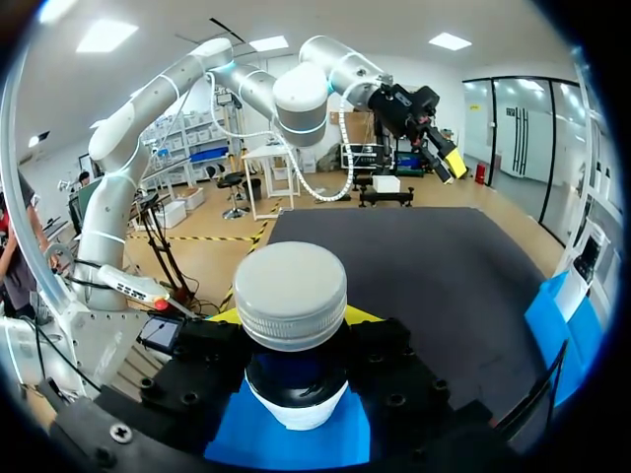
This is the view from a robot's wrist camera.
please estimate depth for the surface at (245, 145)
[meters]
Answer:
3.87
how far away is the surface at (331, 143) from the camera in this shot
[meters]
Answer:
3.79
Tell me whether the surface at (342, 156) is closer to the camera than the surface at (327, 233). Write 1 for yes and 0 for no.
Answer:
0
